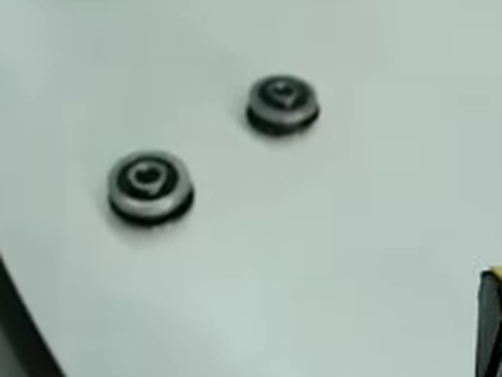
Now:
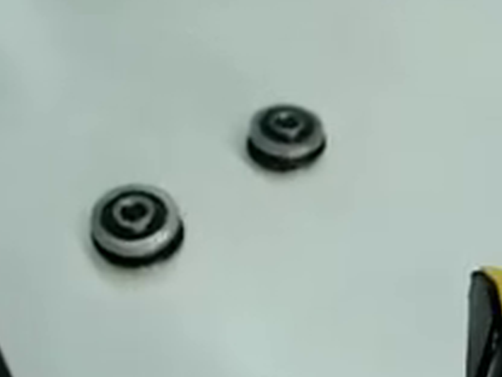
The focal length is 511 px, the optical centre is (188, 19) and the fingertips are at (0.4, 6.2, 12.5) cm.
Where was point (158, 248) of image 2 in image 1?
[170, 209]
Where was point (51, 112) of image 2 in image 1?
[58, 89]
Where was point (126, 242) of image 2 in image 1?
[141, 203]
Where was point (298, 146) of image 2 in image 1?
[293, 113]
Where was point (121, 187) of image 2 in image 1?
[135, 153]
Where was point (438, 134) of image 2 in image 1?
[423, 105]
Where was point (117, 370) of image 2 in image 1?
[138, 323]
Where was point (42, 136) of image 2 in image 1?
[51, 111]
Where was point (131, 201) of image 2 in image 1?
[145, 166]
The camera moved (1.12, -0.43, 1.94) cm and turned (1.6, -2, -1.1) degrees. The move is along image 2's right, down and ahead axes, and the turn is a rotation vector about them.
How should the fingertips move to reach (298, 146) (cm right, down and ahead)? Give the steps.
Match in image 1: (293, 113)
Lens distortion: too large to triangulate
Depth ~ 26.1 cm
Right of the camera ~ 5.8 cm
Down from the camera ~ 6.7 cm
From the fingertips = (right, down, depth) - fingertips = (5.8, 6.7, 26.1) - (0.4, 6.2, 12.5) = (5.4, 0.5, 13.6) cm
Between the fingers? no
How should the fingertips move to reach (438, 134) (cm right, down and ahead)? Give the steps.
Match in image 1: (423, 105)
Lens distortion: too large to triangulate
Depth ~ 28.7 cm
Right of the camera ~ 15.6 cm
Down from the camera ~ 7.1 cm
From the fingertips = (right, down, depth) - fingertips = (15.6, 7.1, 28.7) - (0.4, 6.2, 12.5) = (15.2, 0.9, 16.2) cm
Between the fingers? no
